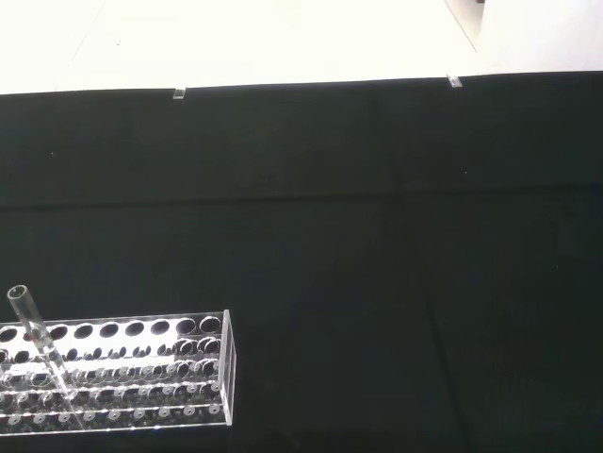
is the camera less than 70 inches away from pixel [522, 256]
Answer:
Yes.
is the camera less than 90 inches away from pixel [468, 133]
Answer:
Yes.
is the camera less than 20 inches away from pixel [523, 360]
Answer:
No.
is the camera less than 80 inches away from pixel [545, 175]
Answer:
Yes.
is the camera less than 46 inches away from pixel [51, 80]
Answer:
No.
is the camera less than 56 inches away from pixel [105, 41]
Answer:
No.
